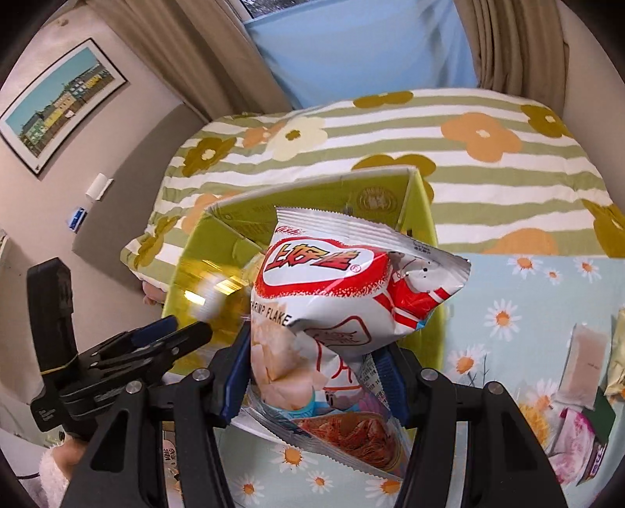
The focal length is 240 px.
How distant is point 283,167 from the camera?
2.779 feet

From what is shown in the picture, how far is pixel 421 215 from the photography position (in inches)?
7.68

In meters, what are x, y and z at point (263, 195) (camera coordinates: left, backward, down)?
(0.062, -0.288, -0.090)

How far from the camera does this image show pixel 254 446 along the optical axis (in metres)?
0.26

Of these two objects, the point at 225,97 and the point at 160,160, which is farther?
the point at 225,97

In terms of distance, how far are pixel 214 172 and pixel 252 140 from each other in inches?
10.09

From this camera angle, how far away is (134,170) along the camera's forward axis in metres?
0.89

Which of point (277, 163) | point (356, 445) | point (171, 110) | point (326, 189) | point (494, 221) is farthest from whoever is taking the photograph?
point (171, 110)

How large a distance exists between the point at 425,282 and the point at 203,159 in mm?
1232

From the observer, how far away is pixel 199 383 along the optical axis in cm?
7.1

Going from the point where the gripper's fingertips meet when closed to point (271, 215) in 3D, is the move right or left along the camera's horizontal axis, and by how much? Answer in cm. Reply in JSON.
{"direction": "left", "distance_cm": 5.7}

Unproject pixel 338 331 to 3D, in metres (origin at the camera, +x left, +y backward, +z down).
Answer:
(-0.009, -0.082, 0.023)

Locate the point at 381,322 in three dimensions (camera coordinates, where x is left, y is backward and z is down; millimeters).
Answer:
(-25, -83, 20)

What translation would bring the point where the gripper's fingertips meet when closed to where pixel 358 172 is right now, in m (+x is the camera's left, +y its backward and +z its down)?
(-0.047, -0.106, -0.136)

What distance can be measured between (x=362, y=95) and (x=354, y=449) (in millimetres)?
1452

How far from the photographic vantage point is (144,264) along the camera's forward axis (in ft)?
2.54

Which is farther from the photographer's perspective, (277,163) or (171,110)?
(171,110)

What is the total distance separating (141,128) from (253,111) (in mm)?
707

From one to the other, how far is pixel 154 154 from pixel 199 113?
0.43 meters

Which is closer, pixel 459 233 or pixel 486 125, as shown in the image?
pixel 459 233

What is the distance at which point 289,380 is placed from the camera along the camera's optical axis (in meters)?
0.08

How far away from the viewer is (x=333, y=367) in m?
0.08

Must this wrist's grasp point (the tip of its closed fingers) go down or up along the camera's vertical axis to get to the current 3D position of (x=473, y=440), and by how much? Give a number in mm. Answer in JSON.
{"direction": "down", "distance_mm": 25}

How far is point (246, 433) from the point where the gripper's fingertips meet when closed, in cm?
26.7

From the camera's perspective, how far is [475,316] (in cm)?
23.7

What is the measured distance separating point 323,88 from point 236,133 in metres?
0.56

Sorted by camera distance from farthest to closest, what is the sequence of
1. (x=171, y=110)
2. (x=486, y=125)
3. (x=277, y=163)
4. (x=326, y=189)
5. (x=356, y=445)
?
1. (x=171, y=110)
2. (x=277, y=163)
3. (x=486, y=125)
4. (x=326, y=189)
5. (x=356, y=445)
